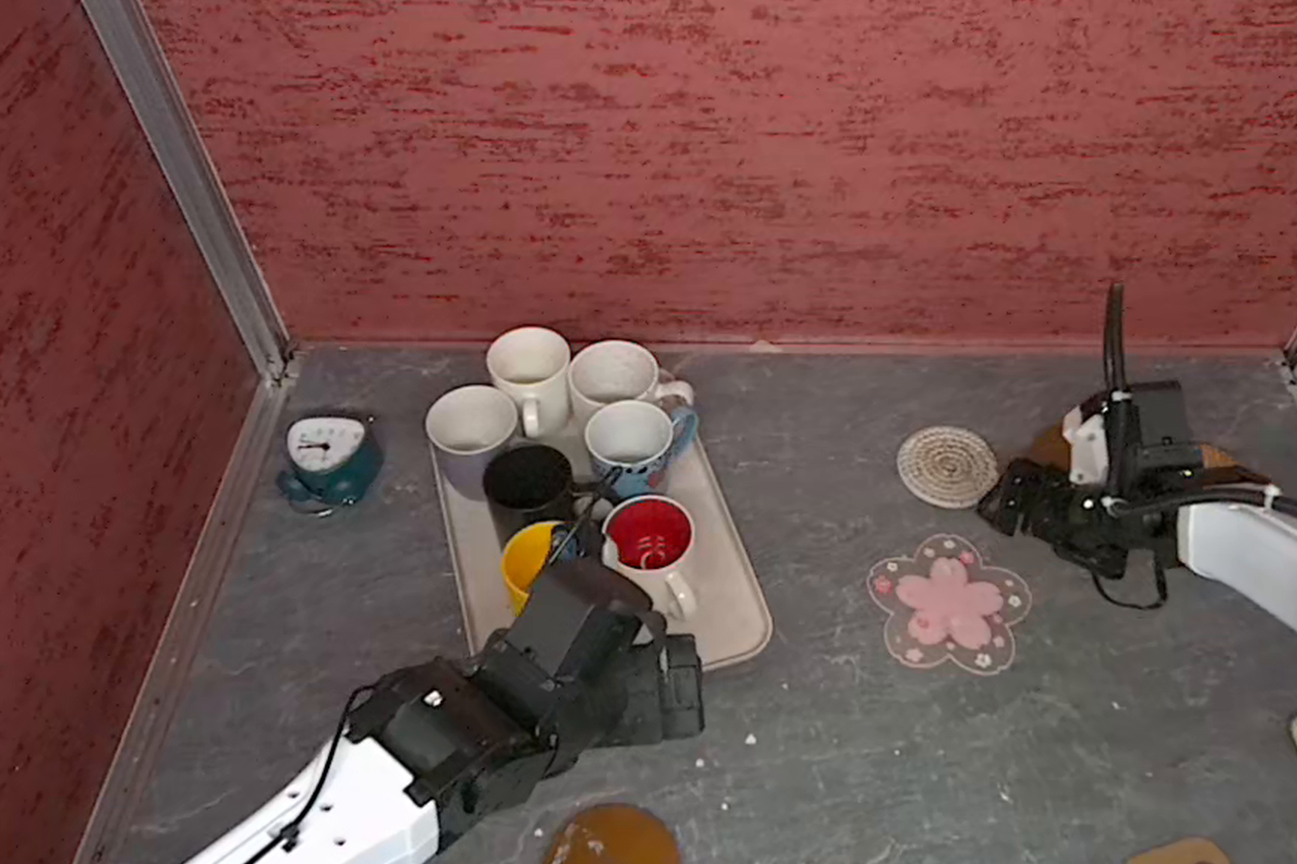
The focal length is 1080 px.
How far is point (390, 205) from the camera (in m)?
1.124
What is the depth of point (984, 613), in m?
1.021
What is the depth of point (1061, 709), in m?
0.966
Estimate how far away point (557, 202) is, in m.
1.114
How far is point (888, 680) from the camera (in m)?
0.981
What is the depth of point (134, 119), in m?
1.009
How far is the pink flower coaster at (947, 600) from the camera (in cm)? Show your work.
Endpoints: (868, 587), (1026, 614)
True size ~ 15.1 cm
Apparent size = sqrt((1026 - 868)**2 + (614 - 587)**2) = 160 px
Distance from the camera = focal length * true size / apparent size = 1080 * 15.1 / 160 = 101.9 cm
